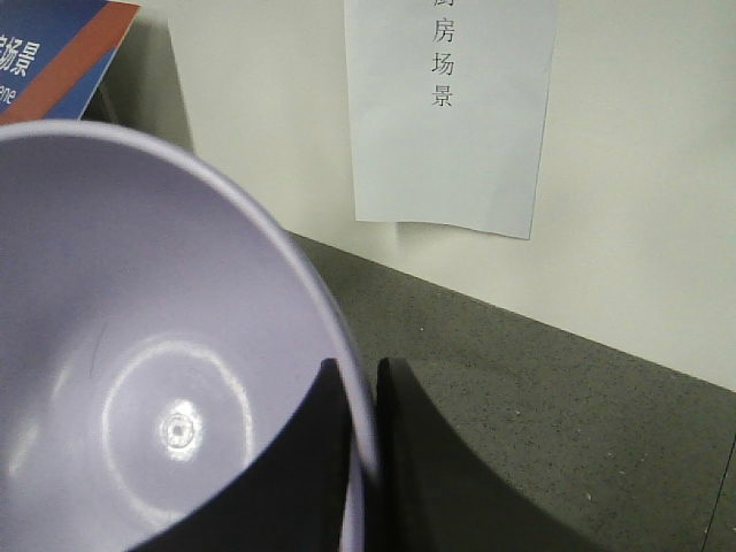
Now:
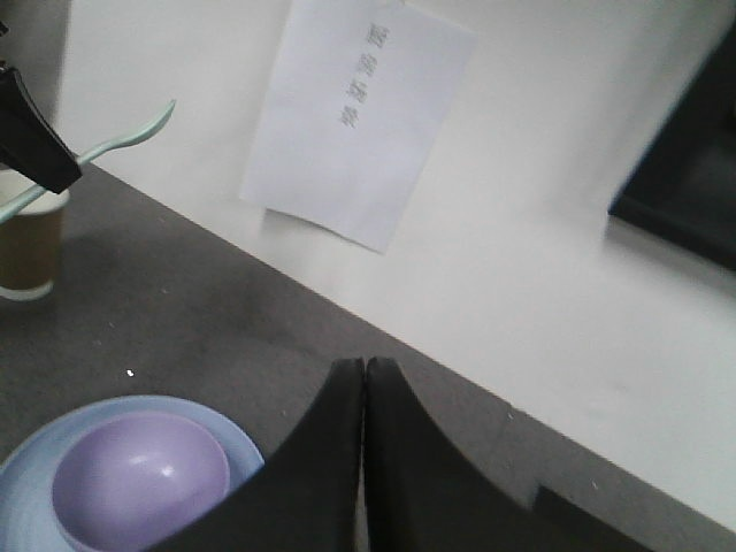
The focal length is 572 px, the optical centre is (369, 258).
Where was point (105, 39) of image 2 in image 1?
[212, 97]
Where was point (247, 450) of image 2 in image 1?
hidden
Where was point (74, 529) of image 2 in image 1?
out of view
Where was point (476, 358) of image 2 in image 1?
[681, 343]
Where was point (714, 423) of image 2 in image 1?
out of view
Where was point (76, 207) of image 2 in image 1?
hidden
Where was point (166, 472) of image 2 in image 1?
hidden
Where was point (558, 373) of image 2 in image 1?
out of view
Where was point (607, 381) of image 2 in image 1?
out of view
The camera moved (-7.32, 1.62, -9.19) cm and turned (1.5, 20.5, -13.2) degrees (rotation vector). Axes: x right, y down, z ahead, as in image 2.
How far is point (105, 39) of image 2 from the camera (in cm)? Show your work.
In image 1: (212, 97)
Lens distortion: small
Corrected for the turn = (212, 97) rotated by (-1.5, -20.5, 13.2) degrees = (11, 24)
Disparity in x = 11 - 105 = -94 px
Pixels from centre = 11 - 369 = -358 px
Depth = (focal length * move right - pixels from centre * move ahead) / disparity = (572 * (-7.32) - (-358) * (-9.19)) / (-94) = (-4187.04 - 3290.02) / (-94) = -7477.06 / (-94) = 79.5 cm
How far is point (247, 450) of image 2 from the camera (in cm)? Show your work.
In image 1: hidden, so can't triangulate
Depth ~ 53.5 cm
